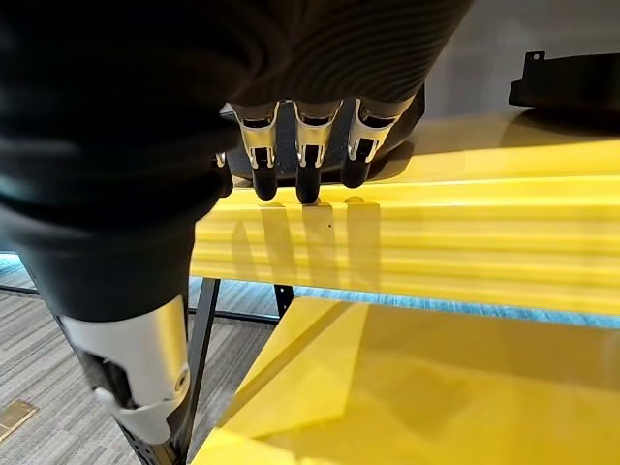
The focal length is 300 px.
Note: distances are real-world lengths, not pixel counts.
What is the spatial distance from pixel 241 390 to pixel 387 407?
228mm

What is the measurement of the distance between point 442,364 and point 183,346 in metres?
0.509

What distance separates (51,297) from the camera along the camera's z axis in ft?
0.199

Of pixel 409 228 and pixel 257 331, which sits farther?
pixel 257 331

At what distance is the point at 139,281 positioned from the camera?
0.061 metres

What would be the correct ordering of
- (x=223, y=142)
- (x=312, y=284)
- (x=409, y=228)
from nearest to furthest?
(x=223, y=142), (x=409, y=228), (x=312, y=284)

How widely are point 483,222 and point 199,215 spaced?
4.23 inches

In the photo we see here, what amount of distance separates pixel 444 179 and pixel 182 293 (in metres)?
0.183

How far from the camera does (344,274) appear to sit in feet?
0.502

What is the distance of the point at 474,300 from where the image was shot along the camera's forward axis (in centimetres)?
13.1

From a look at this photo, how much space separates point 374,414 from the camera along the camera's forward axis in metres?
0.428

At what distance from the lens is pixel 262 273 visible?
0.575ft

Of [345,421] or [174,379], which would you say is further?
[345,421]

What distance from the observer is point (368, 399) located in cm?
44.9

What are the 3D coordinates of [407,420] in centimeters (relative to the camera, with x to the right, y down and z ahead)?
(14.9, 23.2, 41.3)

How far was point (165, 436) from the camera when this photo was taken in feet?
0.290

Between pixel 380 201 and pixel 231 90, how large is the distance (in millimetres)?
94

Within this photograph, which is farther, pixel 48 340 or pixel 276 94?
pixel 48 340

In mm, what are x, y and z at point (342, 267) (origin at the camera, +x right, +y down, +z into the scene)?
(23, 10, 152)

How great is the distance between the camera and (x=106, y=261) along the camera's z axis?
5.5cm

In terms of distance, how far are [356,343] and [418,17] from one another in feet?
1.791

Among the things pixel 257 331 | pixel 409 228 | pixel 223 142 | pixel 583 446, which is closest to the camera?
pixel 223 142

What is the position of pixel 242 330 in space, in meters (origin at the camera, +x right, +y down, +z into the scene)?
(-0.192, 0.300, 1.110)
